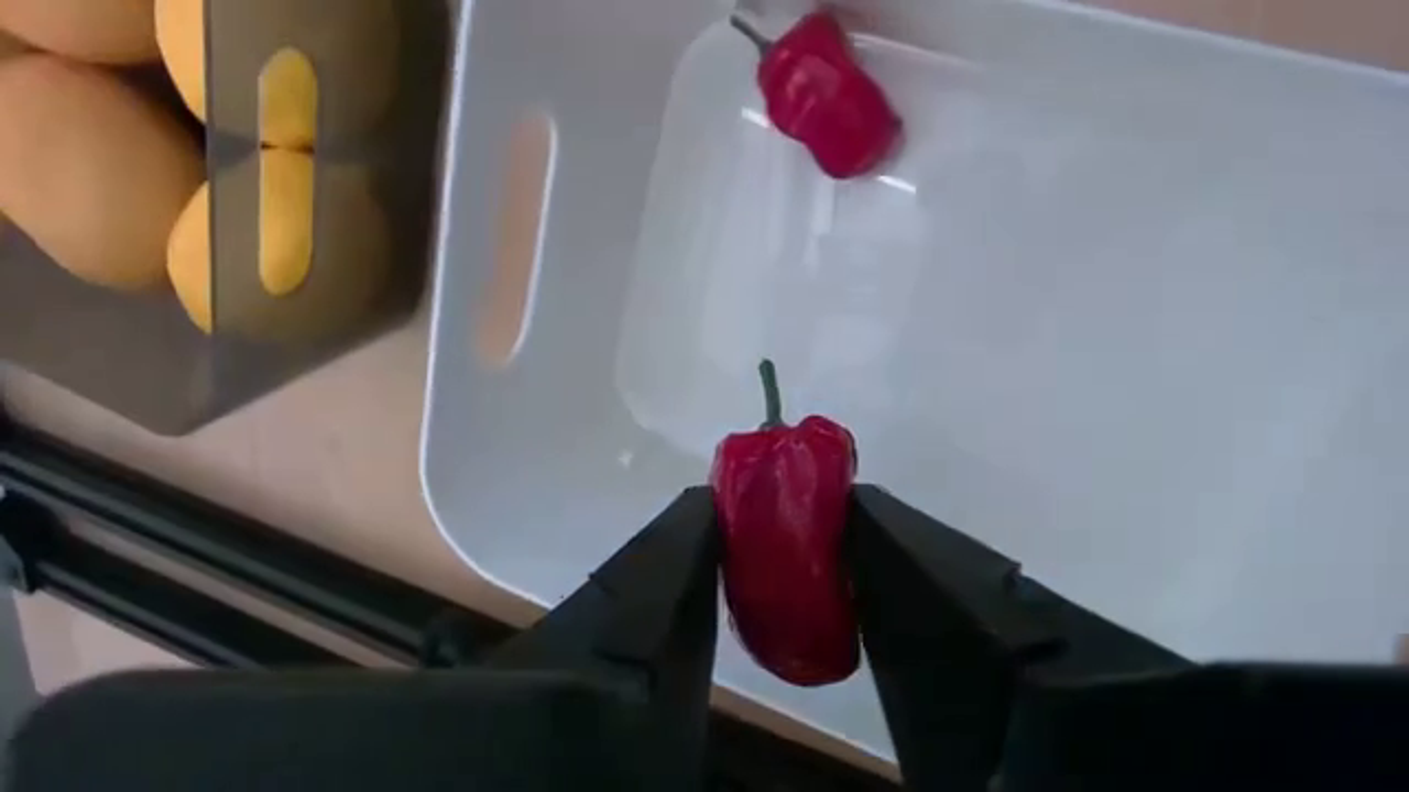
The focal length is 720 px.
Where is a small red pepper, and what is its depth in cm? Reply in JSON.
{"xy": [828, 106], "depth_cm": 16.6}
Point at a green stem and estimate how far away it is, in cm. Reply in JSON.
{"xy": [765, 366], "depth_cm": 20.4}
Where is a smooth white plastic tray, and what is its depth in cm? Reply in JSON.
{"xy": [1084, 309], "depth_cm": 18.0}
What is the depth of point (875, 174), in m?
0.185
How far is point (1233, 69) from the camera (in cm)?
15.7
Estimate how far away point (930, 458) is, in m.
0.203
